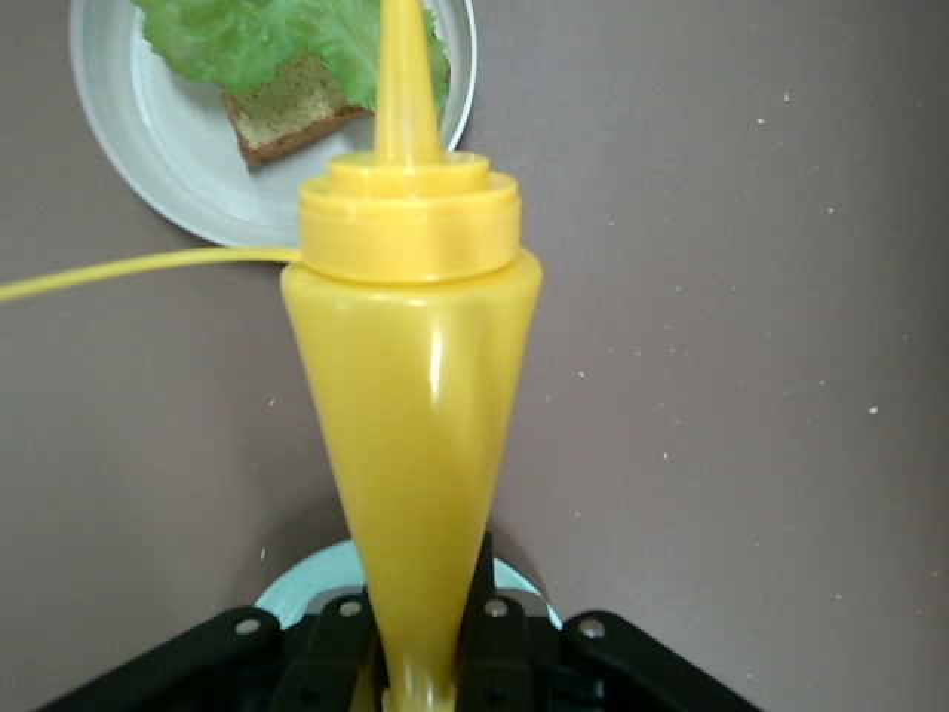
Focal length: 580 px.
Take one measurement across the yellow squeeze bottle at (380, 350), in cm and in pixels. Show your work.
Real size ≈ 3.8 cm
Edges: (295, 333), (516, 378)
Size in pixels = sqrt((516 - 295)^2 + (378 - 333)^2) = 226 px
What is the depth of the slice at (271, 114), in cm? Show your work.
Real size ≈ 5.7 cm
Edges: (235, 132), (335, 84)
Size in pixels = sqrt((335 - 235)^2 + (132 - 84)^2) = 111 px
Depth = focal length * real size / size in pixels = 580 * 5.7 / 111 = 29.8 cm
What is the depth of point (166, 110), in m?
0.30
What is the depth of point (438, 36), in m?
0.29
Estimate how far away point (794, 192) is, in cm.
32.3
